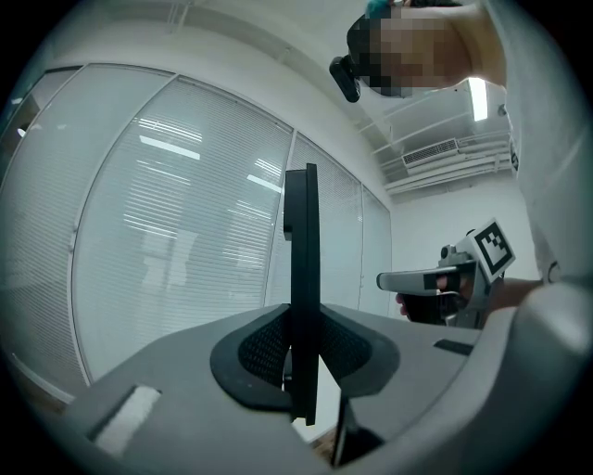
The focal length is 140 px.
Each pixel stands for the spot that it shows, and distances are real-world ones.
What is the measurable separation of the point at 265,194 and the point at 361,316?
892 millimetres

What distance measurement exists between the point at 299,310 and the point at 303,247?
46 millimetres

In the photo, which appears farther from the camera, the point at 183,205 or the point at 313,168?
the point at 183,205

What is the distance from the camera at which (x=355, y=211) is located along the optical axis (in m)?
1.516

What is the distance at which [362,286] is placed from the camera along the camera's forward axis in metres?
1.466

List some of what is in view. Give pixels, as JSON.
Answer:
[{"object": "handset", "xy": [426, 281]}]

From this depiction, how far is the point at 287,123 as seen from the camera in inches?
40.48

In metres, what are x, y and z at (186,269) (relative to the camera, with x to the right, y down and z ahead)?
(-0.543, 0.160, 0.573)

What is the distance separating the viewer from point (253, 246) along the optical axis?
2.606ft

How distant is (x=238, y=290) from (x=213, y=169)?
2.308 feet

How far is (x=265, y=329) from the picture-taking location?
0.228ft

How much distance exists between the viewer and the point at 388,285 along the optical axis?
138mm

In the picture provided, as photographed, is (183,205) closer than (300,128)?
Yes

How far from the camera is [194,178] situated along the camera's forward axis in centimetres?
61.6

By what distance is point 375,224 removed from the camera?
182.8 centimetres

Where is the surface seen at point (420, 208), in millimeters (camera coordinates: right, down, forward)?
(2211, -519, 2021)

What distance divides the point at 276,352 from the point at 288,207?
0.104 meters

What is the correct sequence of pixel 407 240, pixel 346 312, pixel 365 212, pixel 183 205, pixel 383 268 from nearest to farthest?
pixel 346 312, pixel 183 205, pixel 365 212, pixel 383 268, pixel 407 240
